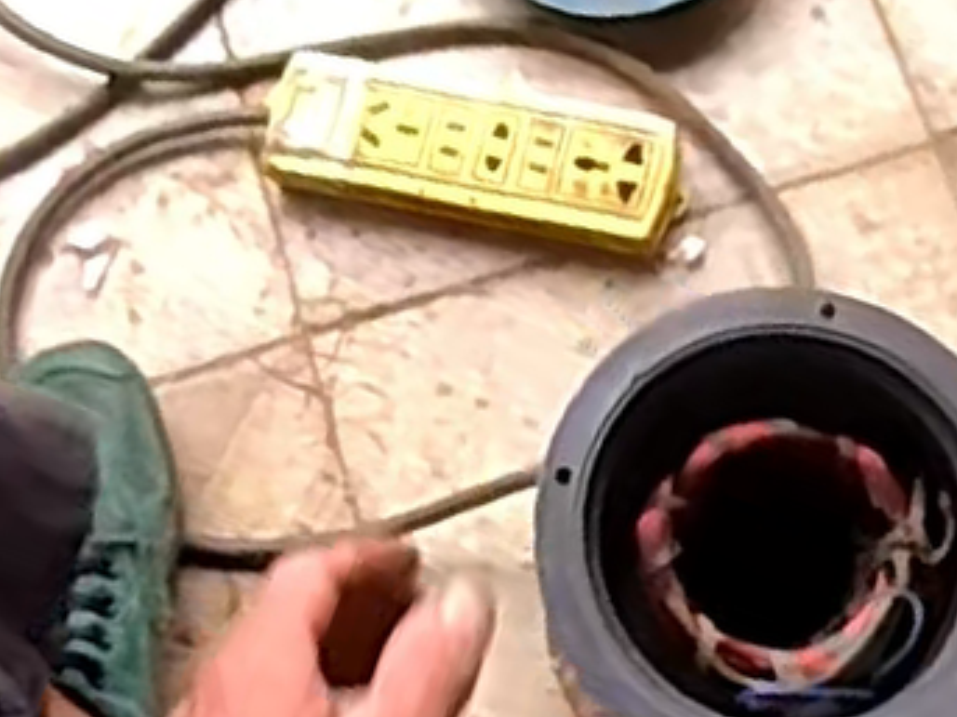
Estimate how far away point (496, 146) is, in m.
0.782
